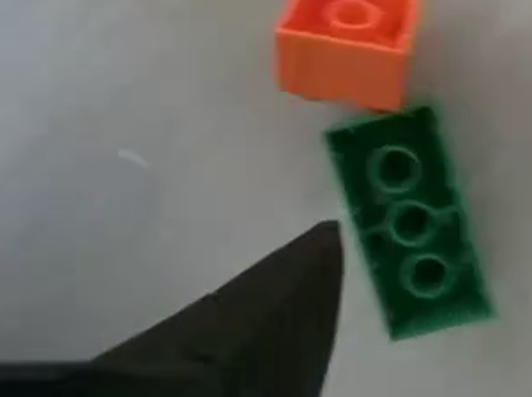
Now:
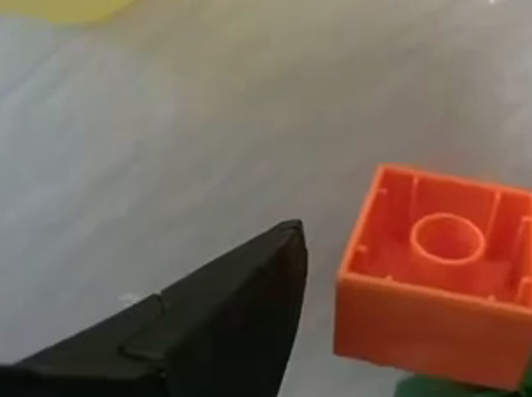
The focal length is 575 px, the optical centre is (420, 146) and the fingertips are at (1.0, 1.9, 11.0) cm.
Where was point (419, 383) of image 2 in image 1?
[348, 115]
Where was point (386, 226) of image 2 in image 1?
[311, 5]
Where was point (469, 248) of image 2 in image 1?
[367, 19]
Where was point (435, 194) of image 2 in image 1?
out of view
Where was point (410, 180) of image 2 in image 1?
out of view
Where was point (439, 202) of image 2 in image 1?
out of view
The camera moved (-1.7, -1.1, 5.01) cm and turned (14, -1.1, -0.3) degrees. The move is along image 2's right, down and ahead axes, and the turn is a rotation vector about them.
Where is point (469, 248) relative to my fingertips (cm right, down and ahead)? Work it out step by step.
Match in image 1: (367, 19)
Lens distortion: small
Without the rotation = (367, 19) rotated by (-14, 1.1, 0.3) degrees = (380, 161)
Disparity in x = 380 - 469 = -89 px
Pixels from centre = 380 - 420 = -40 px
Depth = (focal length · move right - pixels from centre · move ahead) / disparity = (575 · (-1.7) - (-40) · 5.01) / (-89) = (-977.5 - (-200.4)) / (-89) = -777.1 / (-89) = 8.7 cm
Right of the camera = (x - centre x) · depth / focal length = (469 - 420) · 8.7 / 575 = 0.7 cm
Down from the camera = (y - centre y) · depth / focal length = (248 - 146) · 8.7 / 575 = 1.5 cm
From the fingertips = (right, down, depth) - fingertips = (0.7, 1.5, 8.7) - (1.0, 1.9, 11.0) = (-0.3, -0.4, -2.3) cm
If I closed now, would that point be between the fingertips? maybe
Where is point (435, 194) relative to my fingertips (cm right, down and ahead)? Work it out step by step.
Match in image 1: out of view, so can't triangulate
Depth ≈ 10.6 cm
Right of the camera = (x - centre x) · depth / focal length = (435 - 420) · 10.6 / 575 = 0.3 cm
Down from the camera = (y - centre y) · depth / focal length = (194 - 146) · 10.6 / 575 = 0.9 cm
From the fingertips = (right, down, depth) - fingertips = (0.3, 0.9, 10.6) - (1.0, 1.9, 11.0) = (-0.7, -1.0, -0.4) cm
If I closed now, would that point be between the fingertips? maybe
